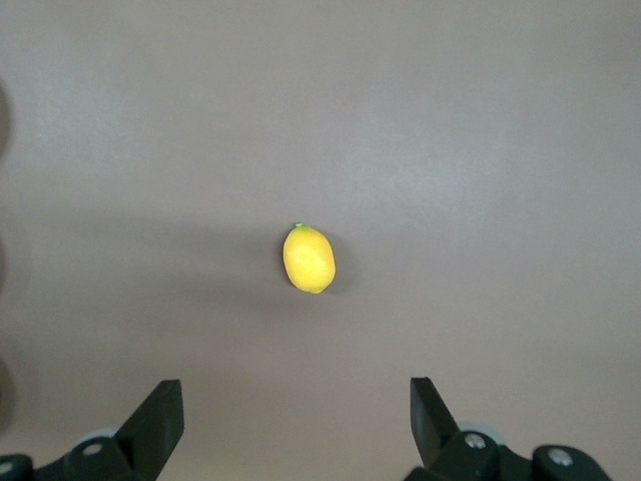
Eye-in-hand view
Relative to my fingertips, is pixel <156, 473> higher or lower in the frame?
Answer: lower
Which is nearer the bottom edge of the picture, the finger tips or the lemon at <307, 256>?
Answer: the finger tips
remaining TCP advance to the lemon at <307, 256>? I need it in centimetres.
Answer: about 30.7 centimetres
